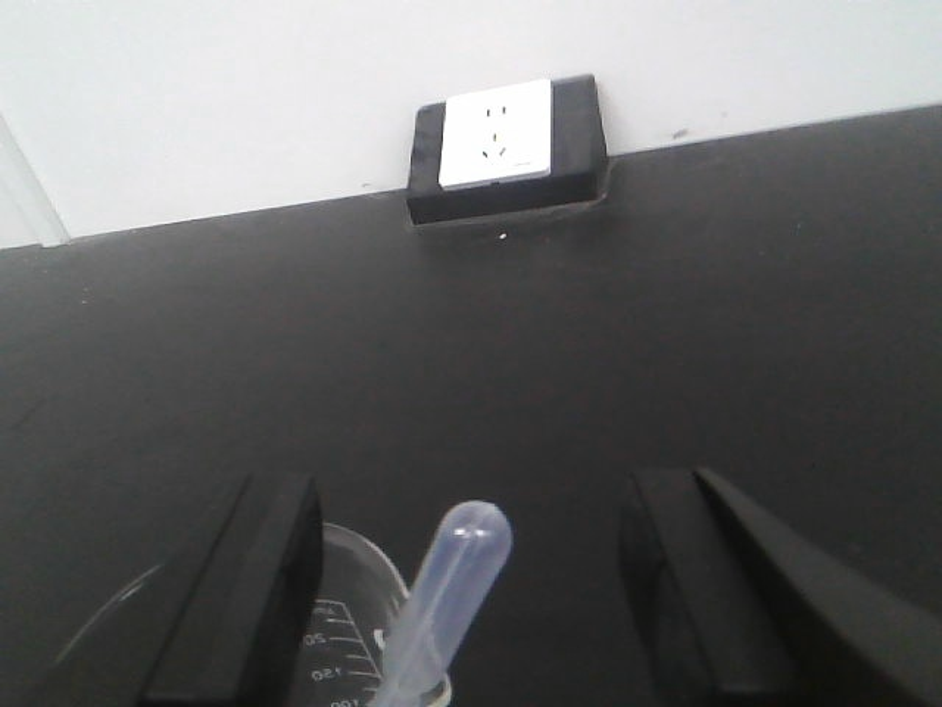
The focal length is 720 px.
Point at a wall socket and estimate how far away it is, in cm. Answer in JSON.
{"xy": [498, 128], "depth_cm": 56.4}
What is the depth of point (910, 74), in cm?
51.9
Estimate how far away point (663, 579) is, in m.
0.089
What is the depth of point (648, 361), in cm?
35.4
